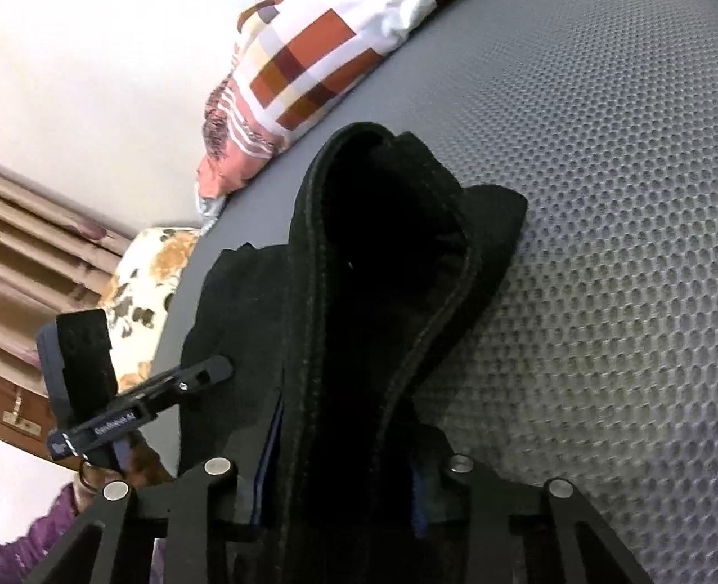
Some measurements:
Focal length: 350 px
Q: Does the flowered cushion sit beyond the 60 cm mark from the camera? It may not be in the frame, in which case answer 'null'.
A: Yes.
